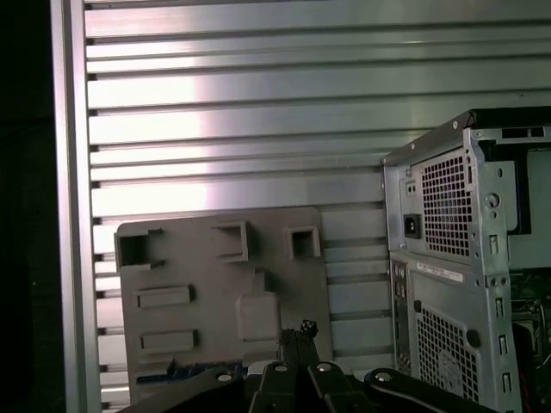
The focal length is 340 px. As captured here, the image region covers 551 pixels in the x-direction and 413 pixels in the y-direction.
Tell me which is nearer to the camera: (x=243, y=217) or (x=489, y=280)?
(x=489, y=280)

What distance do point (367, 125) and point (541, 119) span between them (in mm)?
184

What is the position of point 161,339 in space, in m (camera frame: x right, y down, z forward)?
(-0.118, 0.133, 0.349)

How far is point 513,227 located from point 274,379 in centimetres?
18.3

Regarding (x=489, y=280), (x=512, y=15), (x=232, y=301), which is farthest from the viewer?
(x=512, y=15)

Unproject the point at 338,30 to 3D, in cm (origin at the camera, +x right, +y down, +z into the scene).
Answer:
(7.1, -20.2, 37.9)

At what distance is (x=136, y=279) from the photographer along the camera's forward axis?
1.177ft

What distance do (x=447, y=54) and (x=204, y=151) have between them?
294mm

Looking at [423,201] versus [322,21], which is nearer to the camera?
[423,201]

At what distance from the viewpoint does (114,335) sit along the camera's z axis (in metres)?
0.363

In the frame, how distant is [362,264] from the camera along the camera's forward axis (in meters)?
0.372

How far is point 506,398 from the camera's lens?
0.652 feet

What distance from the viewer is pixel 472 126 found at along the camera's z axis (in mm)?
209

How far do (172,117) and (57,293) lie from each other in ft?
3.593

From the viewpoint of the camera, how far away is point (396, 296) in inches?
13.80

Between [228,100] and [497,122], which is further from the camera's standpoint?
[228,100]

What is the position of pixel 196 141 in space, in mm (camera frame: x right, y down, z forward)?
(-86, -75, 373)

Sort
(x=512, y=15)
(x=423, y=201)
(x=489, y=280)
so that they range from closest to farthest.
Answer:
(x=489, y=280) → (x=423, y=201) → (x=512, y=15)

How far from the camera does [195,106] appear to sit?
1.225 feet

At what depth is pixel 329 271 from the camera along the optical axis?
371mm

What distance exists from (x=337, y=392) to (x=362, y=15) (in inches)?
15.83

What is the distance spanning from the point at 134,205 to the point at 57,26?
0.711 feet

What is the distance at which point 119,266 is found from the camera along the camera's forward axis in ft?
1.050
